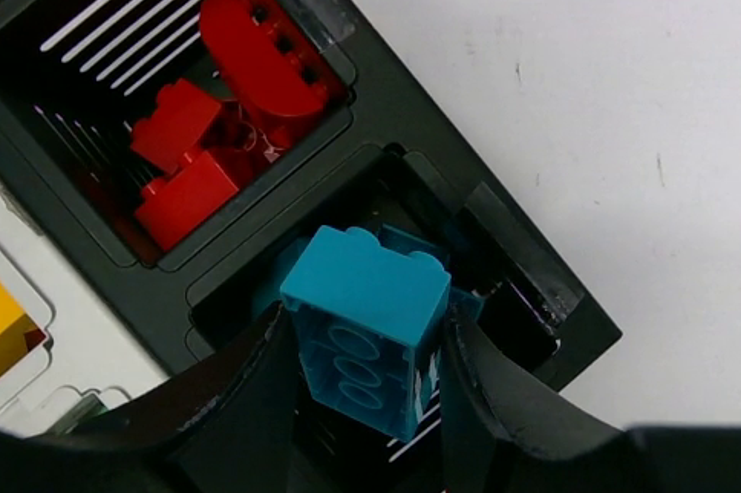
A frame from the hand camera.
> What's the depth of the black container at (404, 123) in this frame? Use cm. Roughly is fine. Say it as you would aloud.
seventeen centimetres
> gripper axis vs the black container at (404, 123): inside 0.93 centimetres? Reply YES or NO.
NO
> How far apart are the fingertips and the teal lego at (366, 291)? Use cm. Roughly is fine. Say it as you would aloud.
two centimetres
